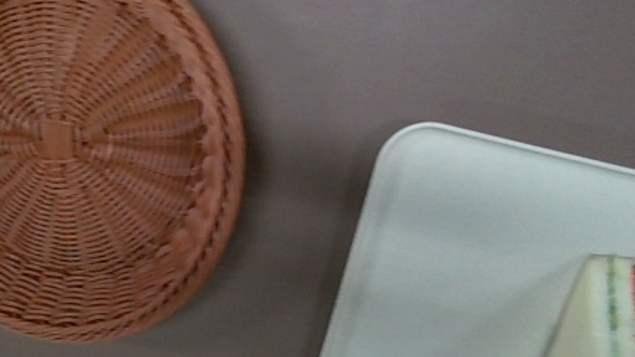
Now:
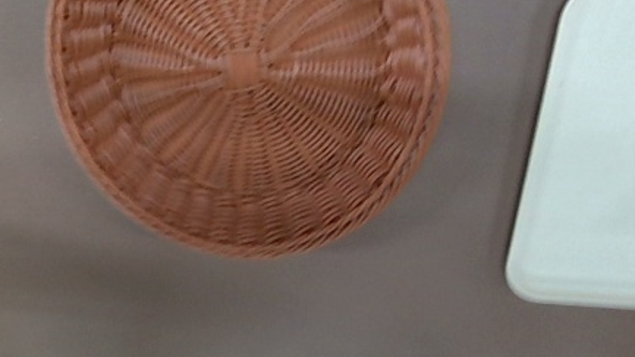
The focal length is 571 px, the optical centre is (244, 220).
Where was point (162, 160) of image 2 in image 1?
out of view
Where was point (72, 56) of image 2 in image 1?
out of view
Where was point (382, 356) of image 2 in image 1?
out of view
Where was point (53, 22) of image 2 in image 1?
out of view
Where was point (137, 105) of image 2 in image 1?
out of view
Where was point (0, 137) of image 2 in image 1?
out of view
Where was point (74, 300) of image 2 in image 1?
out of view
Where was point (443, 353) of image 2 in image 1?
out of view
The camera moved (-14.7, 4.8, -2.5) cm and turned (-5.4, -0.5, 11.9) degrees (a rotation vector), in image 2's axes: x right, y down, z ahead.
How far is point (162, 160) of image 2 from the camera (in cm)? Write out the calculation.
Same point in image 1: out of view, so can't triangulate
Depth ≈ 48.8 cm
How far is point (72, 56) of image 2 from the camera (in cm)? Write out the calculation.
Same point in image 1: out of view, so can't triangulate
Depth ≈ 43.0 cm
